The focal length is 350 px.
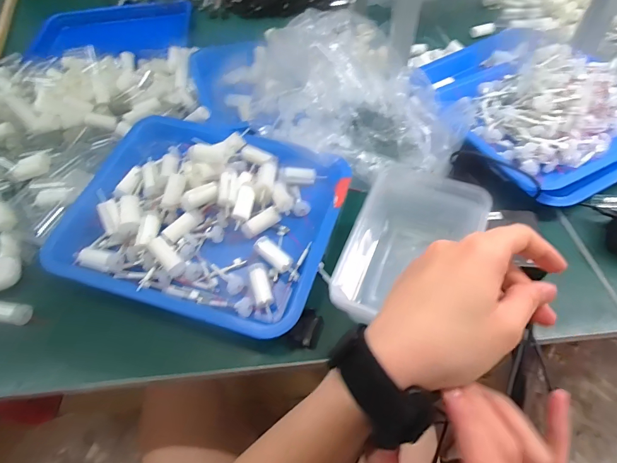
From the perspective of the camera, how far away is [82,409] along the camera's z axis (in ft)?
2.075

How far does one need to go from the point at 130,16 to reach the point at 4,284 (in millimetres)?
706

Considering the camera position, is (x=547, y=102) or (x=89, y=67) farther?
(x=89, y=67)

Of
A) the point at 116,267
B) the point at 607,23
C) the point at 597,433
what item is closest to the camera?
the point at 116,267

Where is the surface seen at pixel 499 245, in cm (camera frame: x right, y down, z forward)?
(9.9, 0.7, 18.3)

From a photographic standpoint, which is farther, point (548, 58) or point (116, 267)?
point (548, 58)

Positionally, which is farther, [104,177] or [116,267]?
[104,177]

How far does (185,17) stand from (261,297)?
735 mm

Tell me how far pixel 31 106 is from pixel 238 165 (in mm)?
357

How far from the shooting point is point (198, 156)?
1.466 ft

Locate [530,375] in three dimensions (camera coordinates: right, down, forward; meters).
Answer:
(0.568, 0.366, 0.899)

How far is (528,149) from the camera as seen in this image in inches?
17.43

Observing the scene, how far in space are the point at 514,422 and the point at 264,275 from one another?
278 millimetres

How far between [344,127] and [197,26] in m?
0.541

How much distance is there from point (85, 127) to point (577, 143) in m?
0.674

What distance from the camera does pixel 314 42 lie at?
0.504 meters

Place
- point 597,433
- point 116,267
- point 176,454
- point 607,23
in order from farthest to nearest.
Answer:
point 597,433 > point 607,23 > point 176,454 > point 116,267

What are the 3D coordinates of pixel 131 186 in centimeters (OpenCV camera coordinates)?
(-24.3, -6.2, 48.3)

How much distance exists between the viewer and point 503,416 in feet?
0.572

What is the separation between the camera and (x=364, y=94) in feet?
1.801

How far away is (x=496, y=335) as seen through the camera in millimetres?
170

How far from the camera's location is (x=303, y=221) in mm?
457

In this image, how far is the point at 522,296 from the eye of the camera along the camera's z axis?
0.194 metres
